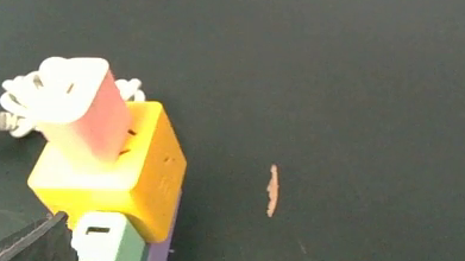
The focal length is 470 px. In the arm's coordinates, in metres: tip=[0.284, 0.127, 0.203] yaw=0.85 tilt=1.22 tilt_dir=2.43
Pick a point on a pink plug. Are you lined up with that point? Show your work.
Pink plug: at (86, 106)
Where the gripper would land if lowered straight down: below the image
Offset right in the image ≈ -0.094 m
Offset up in the image ≈ 0.096 m
Image right, in the arm's axes = (cos(yaw), sin(yaw)) = (cos(0.85), sin(0.85)) = (0.660, 0.751)
Image up, in the arm's axes = (-sin(yaw), cos(yaw)) = (-0.751, 0.660)
Move = offset right × image right + offset up × image up = -0.094 × (0.660, 0.751) + 0.096 × (-0.751, 0.660) = (-0.134, -0.007) m
Target = tip + move = (0.284, 0.127) + (-0.134, -0.007) = (0.150, 0.120) m
Length of the move = √((-0.134)² + (-0.007)²) = 0.134 m
Lined up (within 0.02 m)? 0.134 ≥ 0.02, so no
